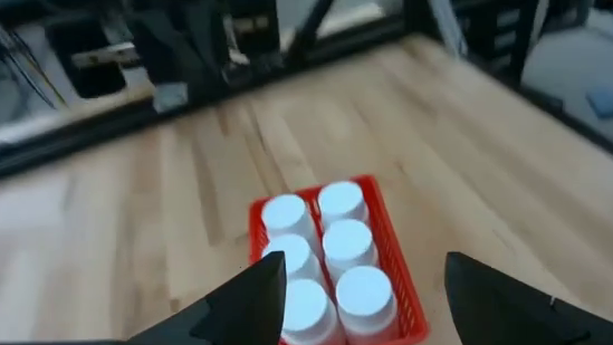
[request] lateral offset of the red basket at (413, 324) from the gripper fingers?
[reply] right by 1.7 inches
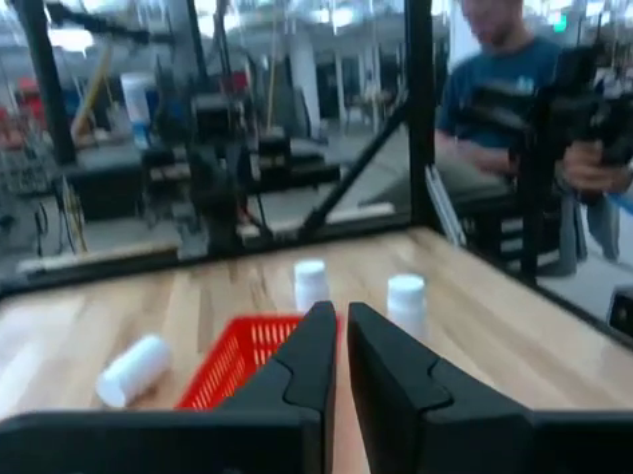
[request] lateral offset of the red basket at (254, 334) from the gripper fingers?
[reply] left by 2.3 inches
